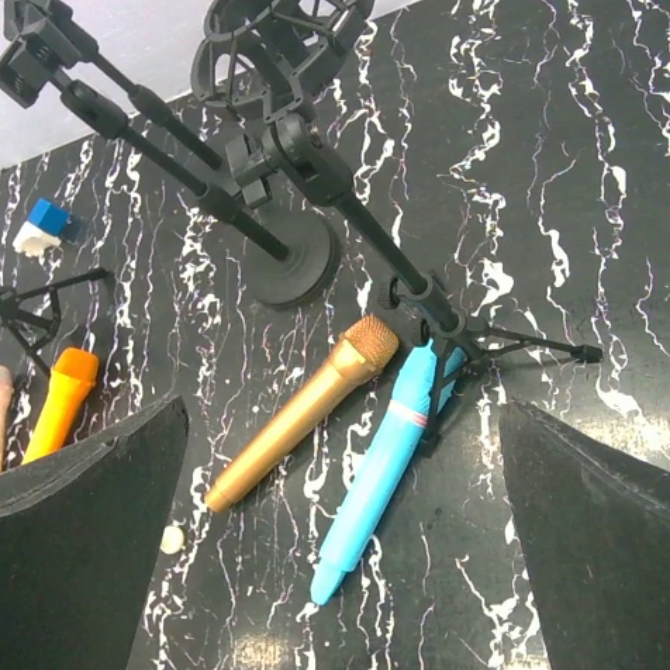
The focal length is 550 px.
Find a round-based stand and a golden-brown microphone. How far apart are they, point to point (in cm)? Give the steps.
Round-based stand: pixel (286, 283), depth ≈ 55.9 cm
Golden-brown microphone: pixel (368, 345), depth ≈ 46.6 cm
Difference across the image ≈ 10.0 cm
Depth difference = 55.9 − 46.6 = 9.3 cm
Straight-line distance = √(difference across the image² + depth difference²) = √(10.0² + 9.3²) = 13.7 cm
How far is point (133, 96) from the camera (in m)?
0.536
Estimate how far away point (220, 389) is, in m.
0.575
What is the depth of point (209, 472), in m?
0.551
